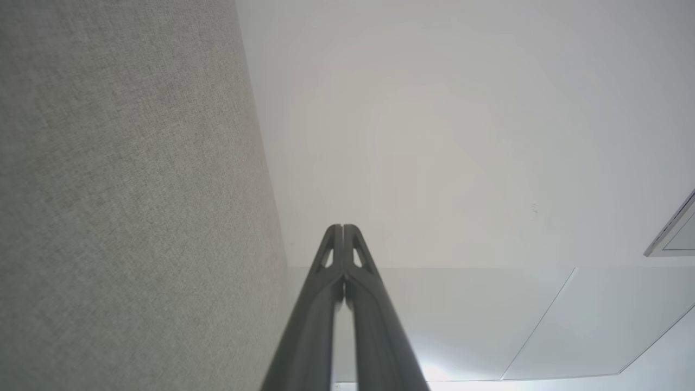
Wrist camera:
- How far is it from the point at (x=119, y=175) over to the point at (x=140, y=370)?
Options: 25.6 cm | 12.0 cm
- 12.0 cm
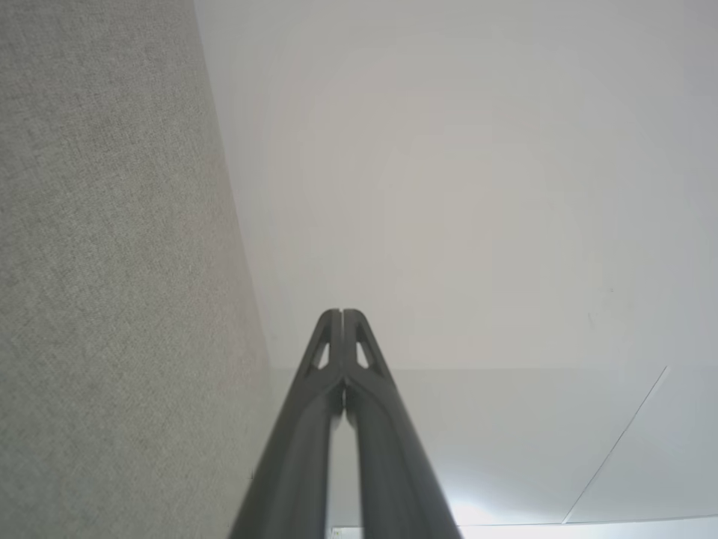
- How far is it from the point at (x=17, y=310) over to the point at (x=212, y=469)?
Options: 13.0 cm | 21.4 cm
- 21.4 cm
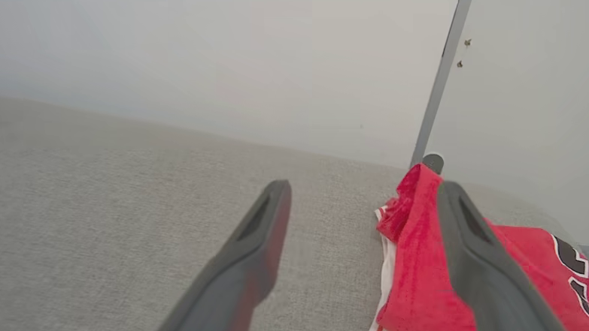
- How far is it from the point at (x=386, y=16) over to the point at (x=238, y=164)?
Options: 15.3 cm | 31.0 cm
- 31.0 cm
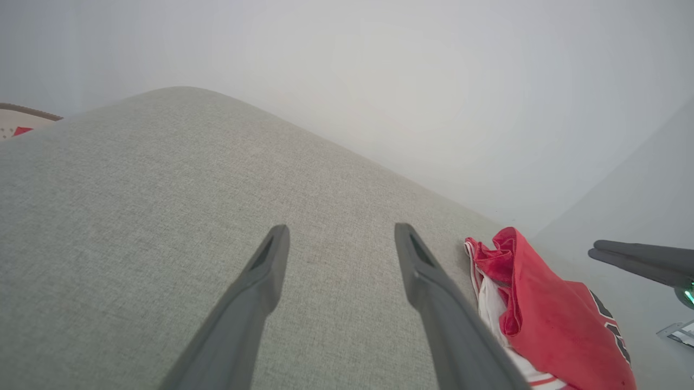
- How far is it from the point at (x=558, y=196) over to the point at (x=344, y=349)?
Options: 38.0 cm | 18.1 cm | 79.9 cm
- 79.9 cm
